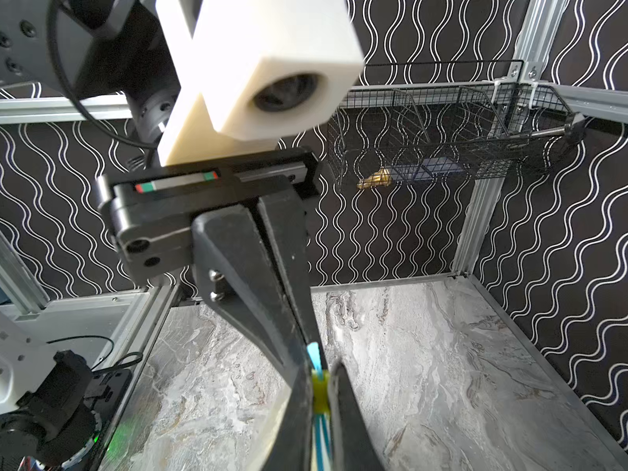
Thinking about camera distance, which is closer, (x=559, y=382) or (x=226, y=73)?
(x=226, y=73)

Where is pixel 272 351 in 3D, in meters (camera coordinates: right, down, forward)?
(-0.019, 0.049, 0.121)

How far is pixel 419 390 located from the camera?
437 mm

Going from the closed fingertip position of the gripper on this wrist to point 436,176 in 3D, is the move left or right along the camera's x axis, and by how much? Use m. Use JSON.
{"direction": "right", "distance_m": 0.209}

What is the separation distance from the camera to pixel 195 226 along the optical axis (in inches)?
4.07

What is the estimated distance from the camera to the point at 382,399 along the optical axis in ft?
1.41

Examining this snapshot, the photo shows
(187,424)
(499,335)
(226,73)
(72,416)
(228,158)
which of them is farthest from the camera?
(499,335)

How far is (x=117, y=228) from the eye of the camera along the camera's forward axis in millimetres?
97

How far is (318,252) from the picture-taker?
643 mm

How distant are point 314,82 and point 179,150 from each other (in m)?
0.06

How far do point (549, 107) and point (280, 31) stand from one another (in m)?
0.54

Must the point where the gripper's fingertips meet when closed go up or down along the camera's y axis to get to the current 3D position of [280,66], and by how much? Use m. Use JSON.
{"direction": "up", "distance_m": 0.085}

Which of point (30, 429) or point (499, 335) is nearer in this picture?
point (30, 429)

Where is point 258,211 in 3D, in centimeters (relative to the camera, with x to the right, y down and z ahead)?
(-2.5, -1.0, 11.9)

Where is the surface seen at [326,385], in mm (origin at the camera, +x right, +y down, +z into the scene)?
(4, 47, 89)

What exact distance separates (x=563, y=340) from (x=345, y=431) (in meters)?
0.60

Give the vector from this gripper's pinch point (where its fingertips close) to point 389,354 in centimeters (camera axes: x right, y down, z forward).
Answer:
(14.0, 15.8, 39.4)

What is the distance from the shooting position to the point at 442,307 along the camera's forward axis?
57.2 cm

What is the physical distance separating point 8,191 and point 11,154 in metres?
0.07

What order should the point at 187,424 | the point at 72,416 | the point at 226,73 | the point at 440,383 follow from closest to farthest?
the point at 226,73
the point at 72,416
the point at 187,424
the point at 440,383

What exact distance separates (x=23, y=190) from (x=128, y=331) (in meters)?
0.31

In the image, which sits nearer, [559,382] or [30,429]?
[30,429]

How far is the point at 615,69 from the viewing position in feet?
1.17

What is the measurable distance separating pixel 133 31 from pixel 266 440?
45.7 centimetres

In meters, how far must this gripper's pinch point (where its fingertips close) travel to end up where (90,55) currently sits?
0.17

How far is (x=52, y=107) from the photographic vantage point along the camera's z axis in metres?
0.42

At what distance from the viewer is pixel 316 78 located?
0.07m
